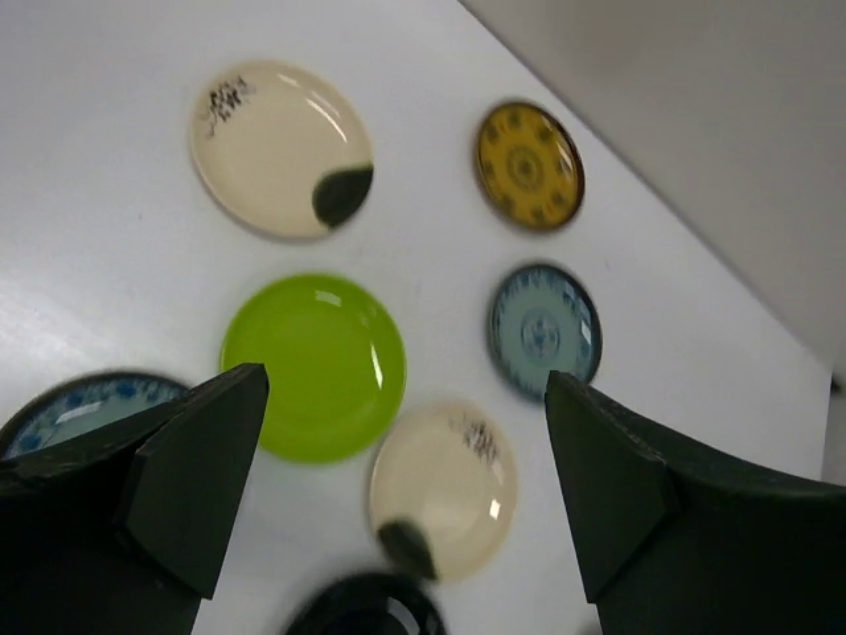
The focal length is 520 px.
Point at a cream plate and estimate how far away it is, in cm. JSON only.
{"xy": [444, 472], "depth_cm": 46.5}
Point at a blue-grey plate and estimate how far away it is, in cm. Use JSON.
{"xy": [545, 330], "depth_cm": 55.1}
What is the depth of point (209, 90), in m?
0.403
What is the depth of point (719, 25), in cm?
48.5
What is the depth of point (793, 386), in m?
0.787
